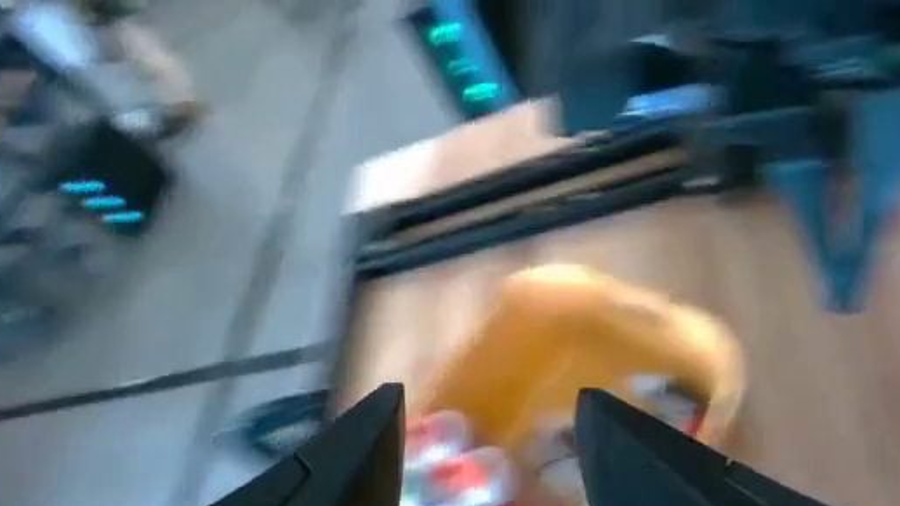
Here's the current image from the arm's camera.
Input: What side-to-side motion aligns the claw with the yellow-orange bin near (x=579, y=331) in inches? Return JSON. Count right as positive.
Output: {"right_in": 2.9}
Input: If the hand keeps moving straight where it points, how far until the fingertips are level with the yellow-orange bin in inches? Return JSON.
Output: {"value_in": 9.6}
